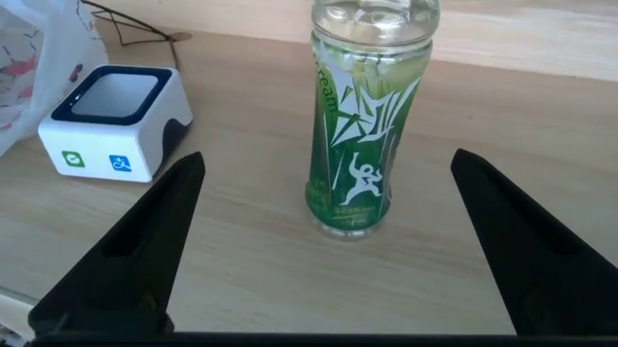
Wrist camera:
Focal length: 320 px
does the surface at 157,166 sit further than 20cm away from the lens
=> Yes.
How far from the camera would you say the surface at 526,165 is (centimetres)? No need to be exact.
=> The surface at 526,165 sits about 33cm away.
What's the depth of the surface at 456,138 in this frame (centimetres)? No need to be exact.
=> I'd say 36cm.
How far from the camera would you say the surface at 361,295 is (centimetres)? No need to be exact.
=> The camera is 22cm from the surface at 361,295.
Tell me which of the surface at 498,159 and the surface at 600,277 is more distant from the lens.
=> The surface at 498,159 is deeper.
